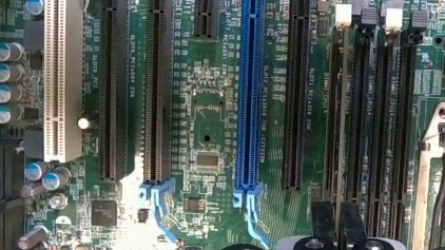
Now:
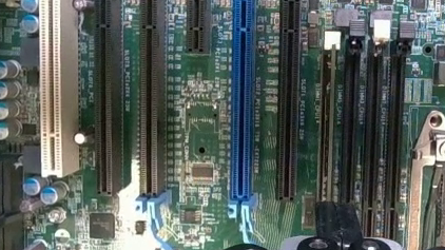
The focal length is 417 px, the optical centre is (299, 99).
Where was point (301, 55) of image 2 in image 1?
[310, 43]
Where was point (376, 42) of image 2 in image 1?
[387, 32]
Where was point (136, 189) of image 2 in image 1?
[140, 176]
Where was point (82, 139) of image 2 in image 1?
[86, 124]
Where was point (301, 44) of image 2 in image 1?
[310, 32]
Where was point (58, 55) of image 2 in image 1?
[63, 37]
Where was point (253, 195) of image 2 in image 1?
[258, 185]
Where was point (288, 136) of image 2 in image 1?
[295, 125]
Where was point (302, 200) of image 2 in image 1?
[307, 191]
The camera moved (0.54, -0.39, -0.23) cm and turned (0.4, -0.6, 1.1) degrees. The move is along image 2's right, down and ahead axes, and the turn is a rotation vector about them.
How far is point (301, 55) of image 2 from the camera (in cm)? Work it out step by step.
Same point in image 1: (310, 43)
Lens distortion: small
With the camera's turn undone = (310, 43) rotated by (-0.4, 0.6, -1.1) degrees = (313, 46)
Disparity in x = 313 - 301 = 12 px
Pixels from centre = 313 - 299 = 14 px
Depth = (focal length * move right - pixels from centre * move ahead) / disparity = (417 * 0.54 - 14 * (-0.23)) / 12 = (225.18 - (-3.22)) / 12 = 228.4 / 12 = 19.0 cm
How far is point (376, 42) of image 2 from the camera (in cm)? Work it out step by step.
Same point in image 1: (387, 32)
Lens distortion: small
With the camera's turn undone = (387, 32) rotated by (-0.4, 0.6, -1.1) degrees = (390, 33)
Disparity in x = 390 - 376 = 14 px
Pixels from centre = 390 - 299 = 91 px
Depth = (focal length * move right - pixels from centre * move ahead) / disparity = (417 * 0.54 - 91 * (-0.23)) / 14 = (225.18 - (-20.93)) / 14 = 246.11 / 14 = 17.6 cm
